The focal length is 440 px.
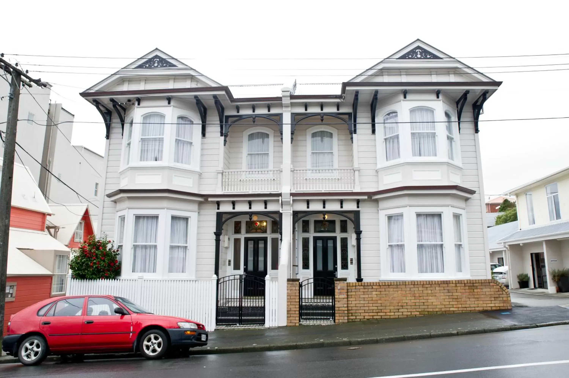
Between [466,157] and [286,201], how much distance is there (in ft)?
22.0

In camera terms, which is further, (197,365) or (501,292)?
(501,292)

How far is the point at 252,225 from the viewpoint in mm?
17188

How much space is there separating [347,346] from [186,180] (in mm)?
8469

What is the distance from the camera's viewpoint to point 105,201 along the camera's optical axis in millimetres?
16516

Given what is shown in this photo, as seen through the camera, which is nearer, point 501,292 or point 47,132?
point 501,292

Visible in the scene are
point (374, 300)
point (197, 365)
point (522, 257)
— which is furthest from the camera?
point (522, 257)

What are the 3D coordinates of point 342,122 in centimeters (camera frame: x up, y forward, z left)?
(256, 1700, -224)

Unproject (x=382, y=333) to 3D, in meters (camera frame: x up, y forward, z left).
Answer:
(-3.52, 10.72, -2.37)

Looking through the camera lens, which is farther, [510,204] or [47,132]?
[510,204]

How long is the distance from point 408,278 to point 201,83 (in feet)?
32.6

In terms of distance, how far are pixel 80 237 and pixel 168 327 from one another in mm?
24025

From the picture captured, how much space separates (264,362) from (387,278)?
7376 millimetres

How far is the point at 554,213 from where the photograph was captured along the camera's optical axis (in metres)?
23.6

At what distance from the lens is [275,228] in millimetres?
17047

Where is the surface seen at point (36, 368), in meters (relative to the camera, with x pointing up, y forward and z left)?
(-3.51, 8.62, 4.84)

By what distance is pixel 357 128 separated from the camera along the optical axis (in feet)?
53.1

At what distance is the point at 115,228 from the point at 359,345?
9979mm

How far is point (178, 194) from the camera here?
1520 centimetres

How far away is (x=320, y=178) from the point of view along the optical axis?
15.8 meters

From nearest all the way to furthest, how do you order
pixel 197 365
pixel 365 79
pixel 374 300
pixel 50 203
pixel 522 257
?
pixel 197 365 < pixel 374 300 < pixel 365 79 < pixel 522 257 < pixel 50 203

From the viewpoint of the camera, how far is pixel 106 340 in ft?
29.5

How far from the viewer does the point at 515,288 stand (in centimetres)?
2572
